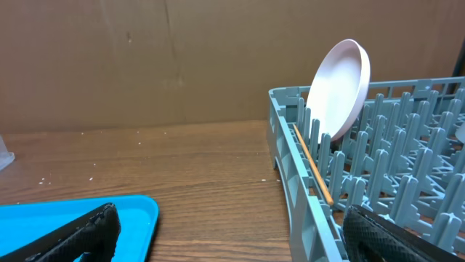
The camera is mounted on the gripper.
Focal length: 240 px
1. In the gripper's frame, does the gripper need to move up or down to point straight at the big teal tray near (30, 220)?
down
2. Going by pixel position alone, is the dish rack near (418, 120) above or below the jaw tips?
above
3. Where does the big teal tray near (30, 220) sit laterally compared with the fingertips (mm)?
307 mm to the left
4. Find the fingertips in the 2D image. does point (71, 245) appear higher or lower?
lower
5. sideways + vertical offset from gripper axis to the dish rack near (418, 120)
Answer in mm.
310 mm to the right / 75 mm down
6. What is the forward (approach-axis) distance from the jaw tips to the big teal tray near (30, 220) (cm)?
19.3 cm
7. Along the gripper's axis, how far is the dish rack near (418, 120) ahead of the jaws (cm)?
28.9 cm
